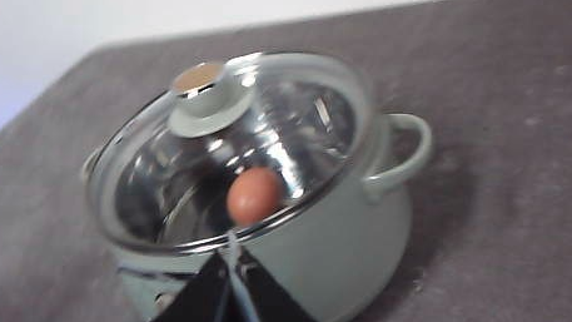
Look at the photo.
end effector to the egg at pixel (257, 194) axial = 0.301 m
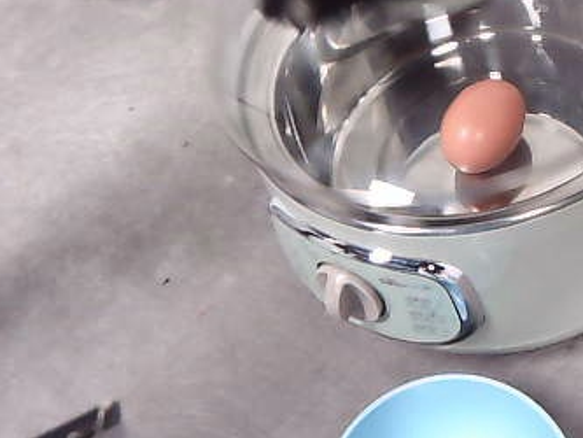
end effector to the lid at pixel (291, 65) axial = 0.339 m
